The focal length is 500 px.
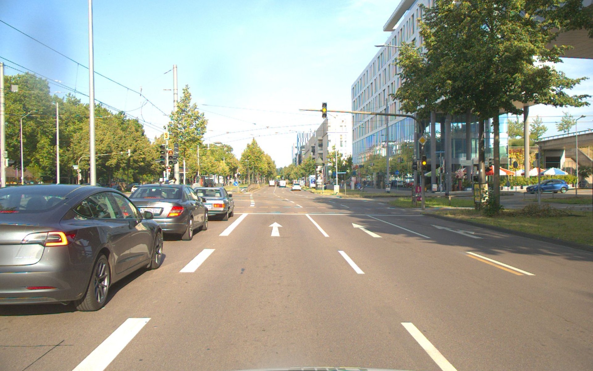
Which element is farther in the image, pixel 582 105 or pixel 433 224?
pixel 582 105

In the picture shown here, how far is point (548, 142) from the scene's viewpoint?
251ft

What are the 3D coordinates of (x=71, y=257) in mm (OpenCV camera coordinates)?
(-2419, 757, 5254)

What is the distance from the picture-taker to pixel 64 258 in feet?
17.4

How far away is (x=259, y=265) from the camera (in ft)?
30.4

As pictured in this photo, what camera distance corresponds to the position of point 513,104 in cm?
2409

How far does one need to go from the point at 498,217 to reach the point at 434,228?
4653mm

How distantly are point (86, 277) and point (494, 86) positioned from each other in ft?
64.8

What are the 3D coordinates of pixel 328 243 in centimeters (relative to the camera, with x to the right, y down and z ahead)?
(70, 150, 1292)

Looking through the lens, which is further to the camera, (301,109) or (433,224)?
(301,109)

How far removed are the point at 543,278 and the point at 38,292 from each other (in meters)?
7.46

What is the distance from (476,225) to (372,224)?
3.95 meters

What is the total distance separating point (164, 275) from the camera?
8.29 m

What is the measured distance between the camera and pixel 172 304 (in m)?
6.25

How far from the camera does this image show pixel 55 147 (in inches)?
2779

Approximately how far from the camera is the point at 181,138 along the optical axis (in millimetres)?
30882

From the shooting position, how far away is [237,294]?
22.9 feet

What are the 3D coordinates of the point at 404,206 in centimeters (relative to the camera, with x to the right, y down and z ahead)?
(639, 143, 3090)

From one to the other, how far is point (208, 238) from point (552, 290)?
29.3 feet

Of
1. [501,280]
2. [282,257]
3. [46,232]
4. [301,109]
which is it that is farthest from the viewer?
[301,109]

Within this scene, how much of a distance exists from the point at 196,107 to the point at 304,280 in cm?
2551

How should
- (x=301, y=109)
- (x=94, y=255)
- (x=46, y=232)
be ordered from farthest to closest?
(x=301, y=109) > (x=94, y=255) > (x=46, y=232)

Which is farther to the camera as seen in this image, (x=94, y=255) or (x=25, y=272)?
(x=94, y=255)
